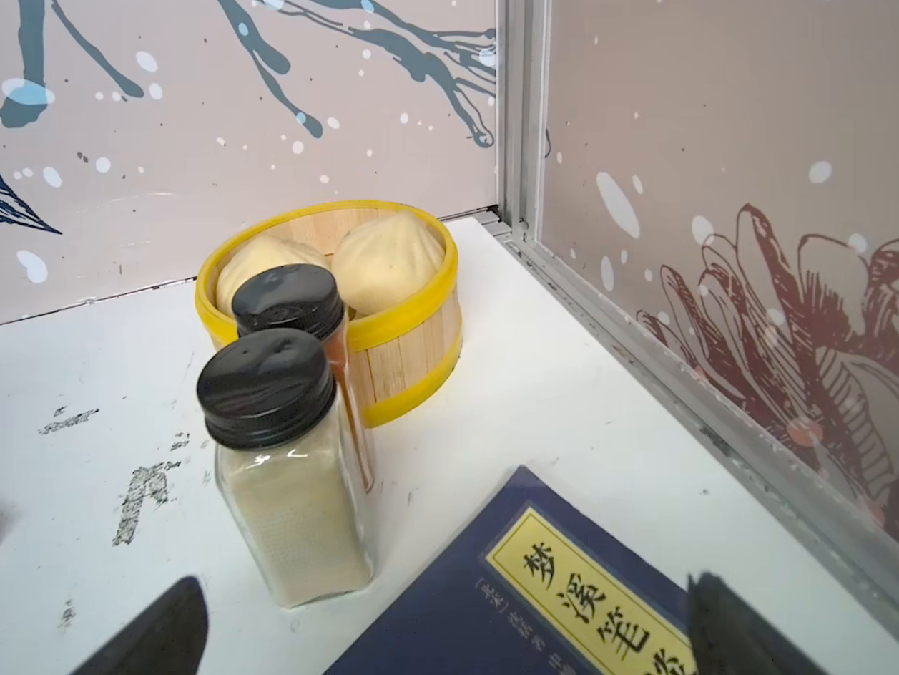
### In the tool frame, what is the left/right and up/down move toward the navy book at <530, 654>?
You'd move 1 in to the right and 4 in down.

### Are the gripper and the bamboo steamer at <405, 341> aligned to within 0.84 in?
No

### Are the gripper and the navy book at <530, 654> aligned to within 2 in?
No

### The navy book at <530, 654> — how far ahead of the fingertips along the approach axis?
Looks like 2 in.

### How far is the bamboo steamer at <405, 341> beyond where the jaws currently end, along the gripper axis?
That'd be 7 in.

